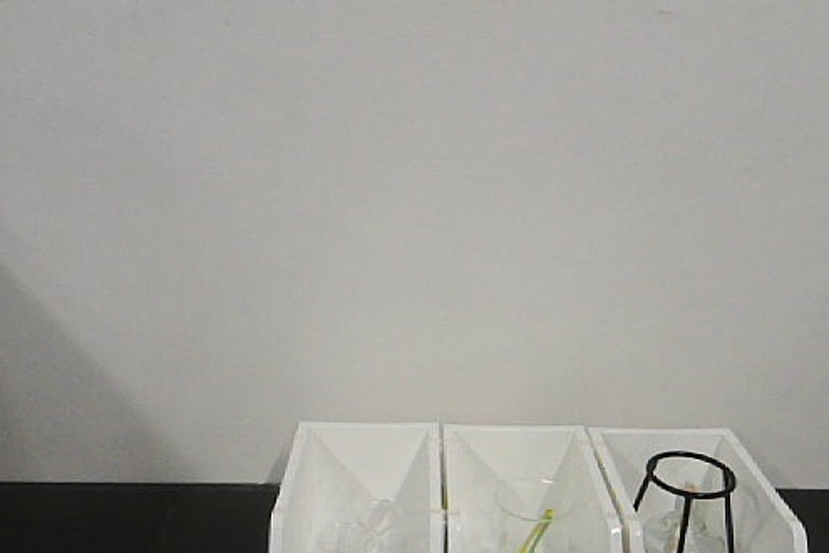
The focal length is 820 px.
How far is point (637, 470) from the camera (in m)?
0.897
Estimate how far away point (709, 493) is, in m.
0.909
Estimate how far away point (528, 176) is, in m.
0.851
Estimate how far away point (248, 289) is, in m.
0.899
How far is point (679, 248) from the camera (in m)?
0.881
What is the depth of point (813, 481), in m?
0.996
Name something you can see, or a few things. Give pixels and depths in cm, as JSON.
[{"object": "small beaker in middle bin", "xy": [520, 503], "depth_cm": 90.5}, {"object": "black wire tripod stand", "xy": [648, 480], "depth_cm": 89.0}]
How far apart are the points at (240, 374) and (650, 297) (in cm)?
46.6
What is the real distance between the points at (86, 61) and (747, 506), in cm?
78.8
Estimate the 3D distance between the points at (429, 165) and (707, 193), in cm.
29.2
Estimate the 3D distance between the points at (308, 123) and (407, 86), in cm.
10.6
